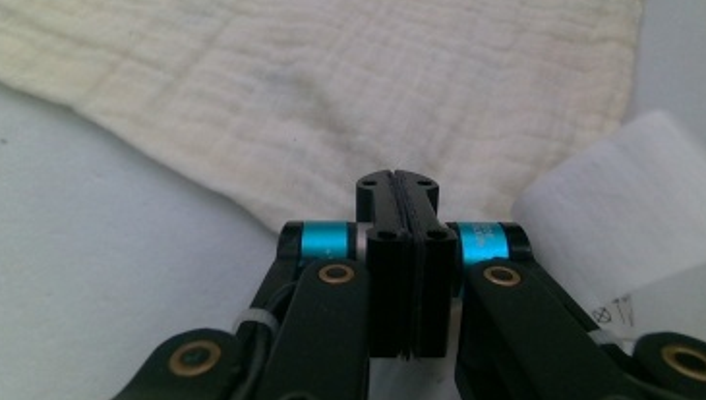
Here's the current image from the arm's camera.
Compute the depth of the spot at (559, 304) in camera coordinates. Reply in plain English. Roughly 2.5 in from the viewpoint.
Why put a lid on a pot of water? A lid traps heat, so the water boils sooner.
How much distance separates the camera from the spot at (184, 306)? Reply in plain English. It's roughly 4.2 in from the lens.
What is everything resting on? Things are resting on a plain, pale surface.
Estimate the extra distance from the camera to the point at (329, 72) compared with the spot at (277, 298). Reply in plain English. Just about 2.7 in.
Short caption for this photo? Black gripper near pale fabric
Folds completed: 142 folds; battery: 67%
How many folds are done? 142 folds have been completed.
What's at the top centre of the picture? It's a cream cloth with a crinkled texture.
